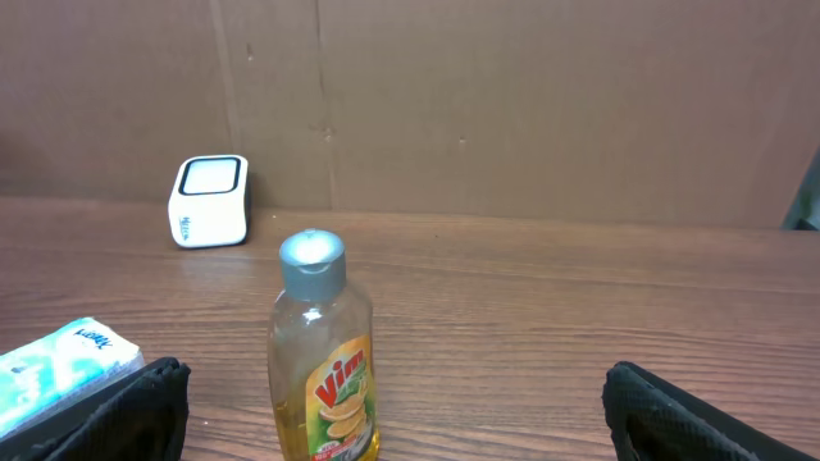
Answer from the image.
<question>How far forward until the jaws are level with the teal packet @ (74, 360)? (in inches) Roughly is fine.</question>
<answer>3 in</answer>
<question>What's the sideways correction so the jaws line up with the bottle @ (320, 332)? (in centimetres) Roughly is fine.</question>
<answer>left: 4 cm</answer>
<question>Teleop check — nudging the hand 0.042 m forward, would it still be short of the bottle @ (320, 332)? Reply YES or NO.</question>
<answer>YES</answer>
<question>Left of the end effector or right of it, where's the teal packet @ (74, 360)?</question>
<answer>left</answer>
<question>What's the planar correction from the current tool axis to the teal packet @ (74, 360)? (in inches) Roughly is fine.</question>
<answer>left: 6 in; down: 3 in</answer>
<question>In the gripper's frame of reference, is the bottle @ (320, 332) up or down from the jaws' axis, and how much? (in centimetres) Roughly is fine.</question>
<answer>down: 6 cm</answer>
